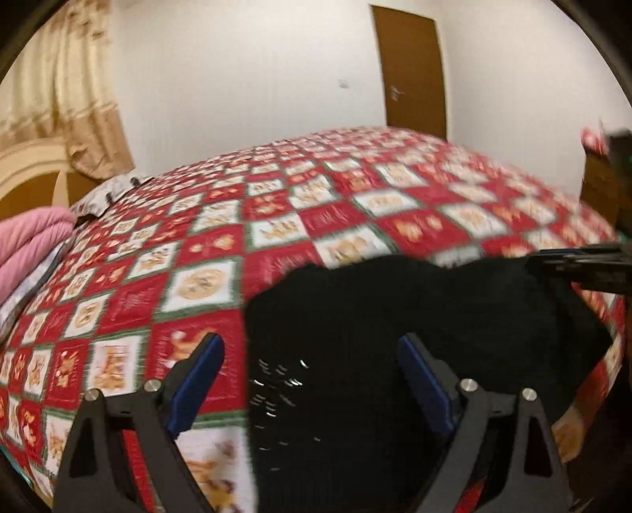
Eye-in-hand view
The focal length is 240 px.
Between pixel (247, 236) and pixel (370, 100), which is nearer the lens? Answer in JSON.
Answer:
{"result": "pixel (247, 236)"}
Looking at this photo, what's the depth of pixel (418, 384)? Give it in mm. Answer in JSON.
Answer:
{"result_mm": 84}
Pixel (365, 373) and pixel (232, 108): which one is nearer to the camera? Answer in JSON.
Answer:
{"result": "pixel (365, 373)"}
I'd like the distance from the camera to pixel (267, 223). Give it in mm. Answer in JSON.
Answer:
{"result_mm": 358}
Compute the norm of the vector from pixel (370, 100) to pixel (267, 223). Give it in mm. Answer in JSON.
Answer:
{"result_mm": 2432}
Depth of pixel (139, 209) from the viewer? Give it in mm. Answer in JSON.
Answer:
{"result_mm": 576}
